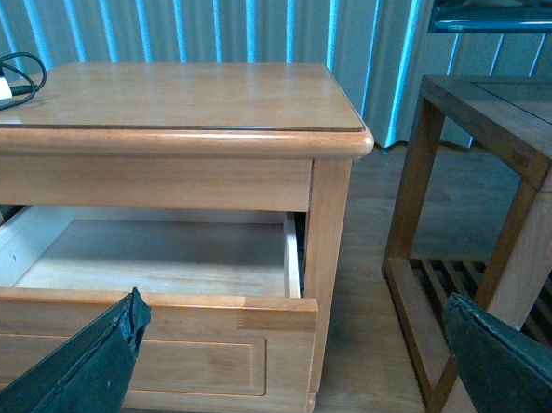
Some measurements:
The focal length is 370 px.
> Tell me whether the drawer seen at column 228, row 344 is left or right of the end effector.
left
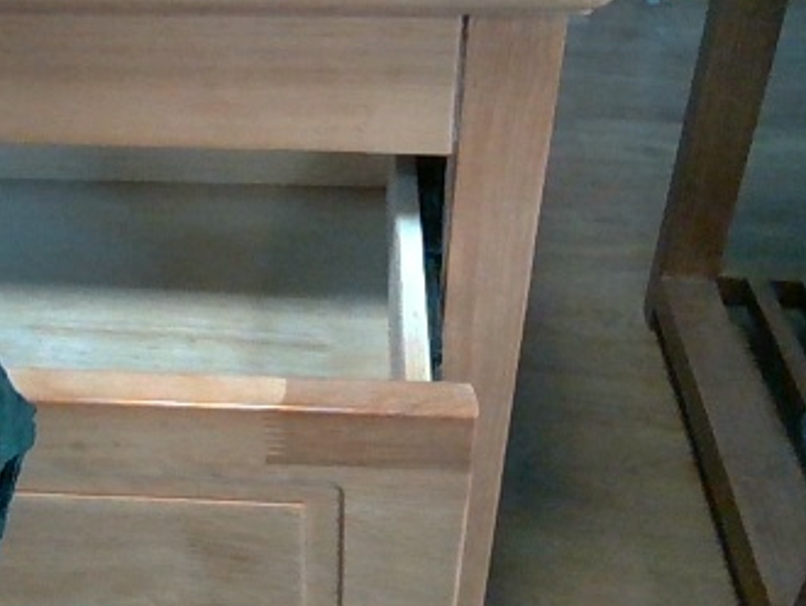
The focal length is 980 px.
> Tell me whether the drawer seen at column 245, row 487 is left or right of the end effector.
left
